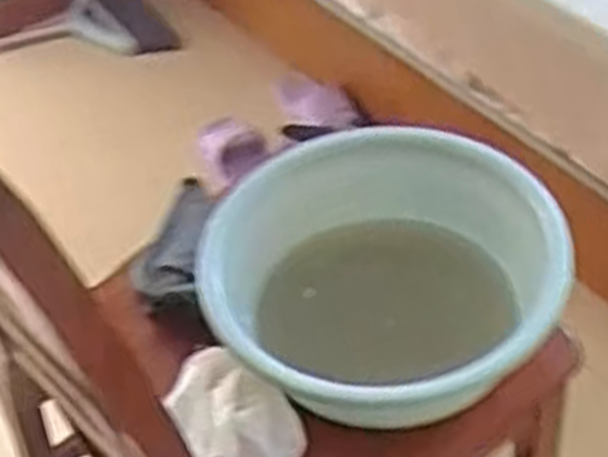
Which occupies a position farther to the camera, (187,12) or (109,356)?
(187,12)

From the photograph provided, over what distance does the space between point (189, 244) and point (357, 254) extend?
0.573 ft

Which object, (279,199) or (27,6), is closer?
(279,199)

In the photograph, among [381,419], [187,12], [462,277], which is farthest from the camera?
[187,12]

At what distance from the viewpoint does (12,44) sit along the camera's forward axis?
7.646ft

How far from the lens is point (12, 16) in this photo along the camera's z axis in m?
2.626

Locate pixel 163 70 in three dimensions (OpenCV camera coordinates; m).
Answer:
(-0.273, -0.309, 2.246)

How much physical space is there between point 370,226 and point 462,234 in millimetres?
96

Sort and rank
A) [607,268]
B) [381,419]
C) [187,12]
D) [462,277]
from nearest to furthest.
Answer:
1. [381,419]
2. [462,277]
3. [607,268]
4. [187,12]

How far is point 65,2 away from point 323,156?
1.460 metres

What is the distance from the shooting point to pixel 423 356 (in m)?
1.075

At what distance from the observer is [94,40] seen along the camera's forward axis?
2303 mm

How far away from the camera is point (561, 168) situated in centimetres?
147.6

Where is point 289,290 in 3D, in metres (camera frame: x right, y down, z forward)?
(-0.014, 0.062, 1.131)

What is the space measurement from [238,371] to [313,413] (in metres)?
0.078

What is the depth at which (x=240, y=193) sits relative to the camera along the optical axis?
114.9 centimetres

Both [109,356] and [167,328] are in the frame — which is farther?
[167,328]

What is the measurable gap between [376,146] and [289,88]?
3.020 ft

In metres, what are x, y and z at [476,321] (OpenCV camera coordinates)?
(0.167, 0.090, 1.077)

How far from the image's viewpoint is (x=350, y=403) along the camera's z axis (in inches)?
37.58

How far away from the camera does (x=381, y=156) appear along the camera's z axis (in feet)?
3.709

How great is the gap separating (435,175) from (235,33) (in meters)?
1.209

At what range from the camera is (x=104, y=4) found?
2.430 m
